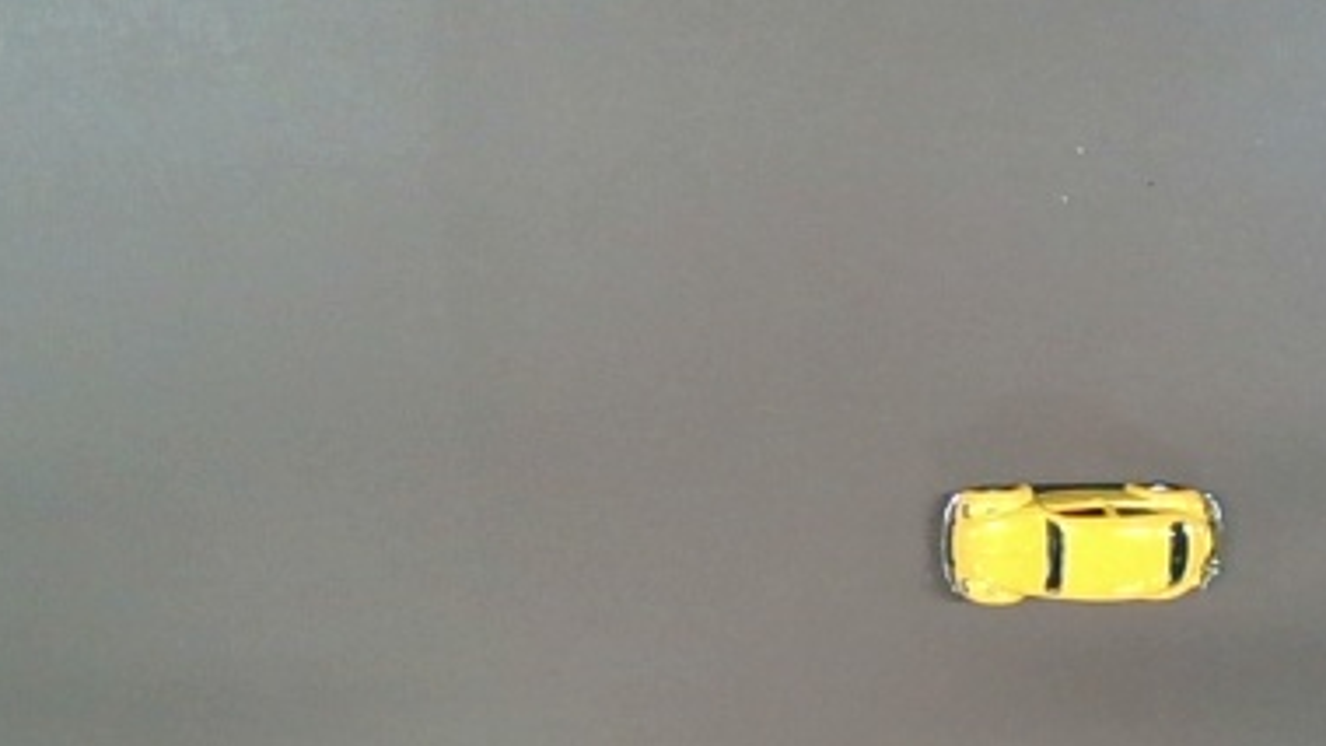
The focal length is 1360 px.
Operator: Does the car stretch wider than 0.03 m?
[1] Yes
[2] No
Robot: 1
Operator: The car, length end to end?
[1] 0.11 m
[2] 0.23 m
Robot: 1
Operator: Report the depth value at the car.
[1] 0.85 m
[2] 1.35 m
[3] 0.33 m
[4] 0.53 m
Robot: 4
